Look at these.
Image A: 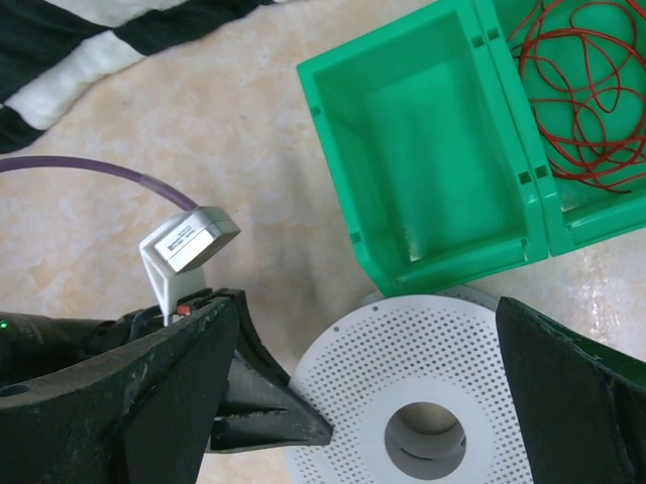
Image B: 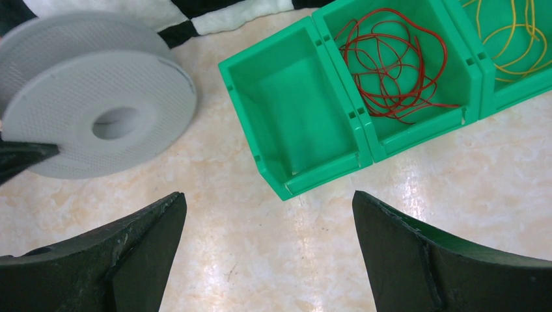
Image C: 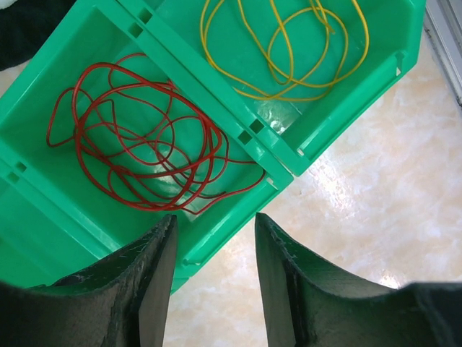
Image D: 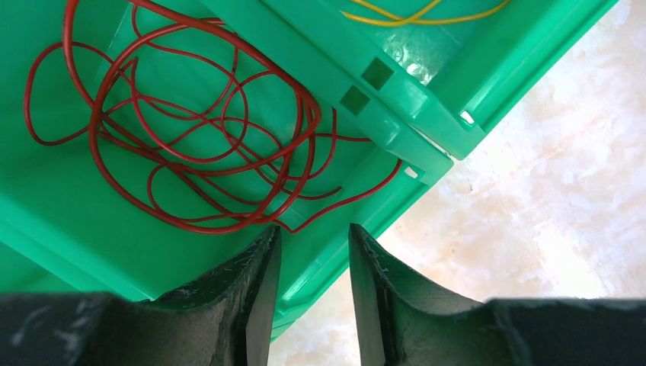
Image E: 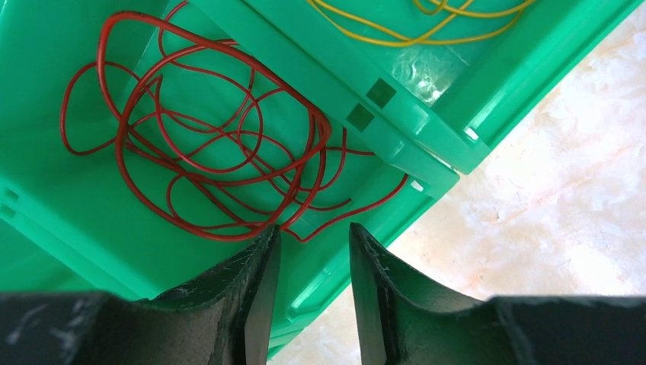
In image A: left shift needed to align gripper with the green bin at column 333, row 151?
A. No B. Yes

B. Yes

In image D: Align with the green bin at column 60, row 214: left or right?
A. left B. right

A. left

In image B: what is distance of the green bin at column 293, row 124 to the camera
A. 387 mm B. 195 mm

A. 387 mm

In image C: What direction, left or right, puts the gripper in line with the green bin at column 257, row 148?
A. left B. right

B. right

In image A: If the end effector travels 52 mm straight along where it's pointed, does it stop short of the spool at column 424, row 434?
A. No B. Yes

A. No

